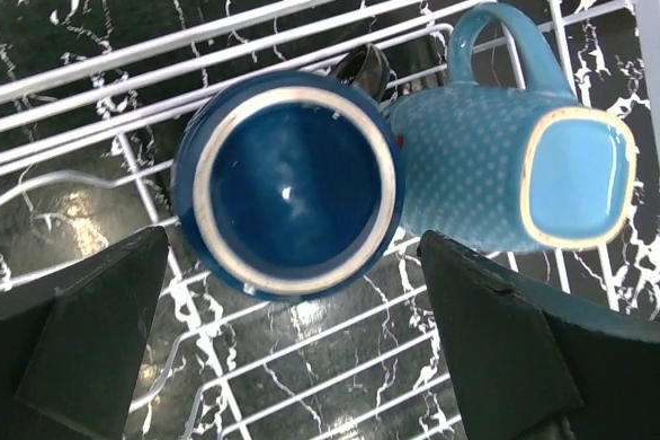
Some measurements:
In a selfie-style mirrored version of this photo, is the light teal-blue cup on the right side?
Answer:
No.
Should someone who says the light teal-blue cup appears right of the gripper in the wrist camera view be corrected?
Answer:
No.
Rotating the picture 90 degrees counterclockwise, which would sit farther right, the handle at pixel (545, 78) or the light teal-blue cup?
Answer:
The light teal-blue cup.
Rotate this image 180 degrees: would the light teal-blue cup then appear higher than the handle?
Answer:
Yes.
